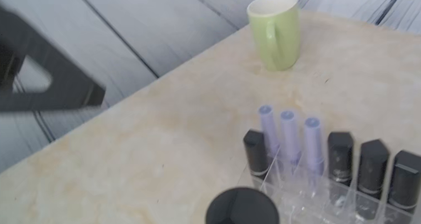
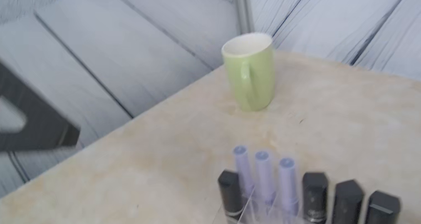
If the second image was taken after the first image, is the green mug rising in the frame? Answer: no
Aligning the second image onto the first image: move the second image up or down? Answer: up
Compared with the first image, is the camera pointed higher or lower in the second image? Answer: higher
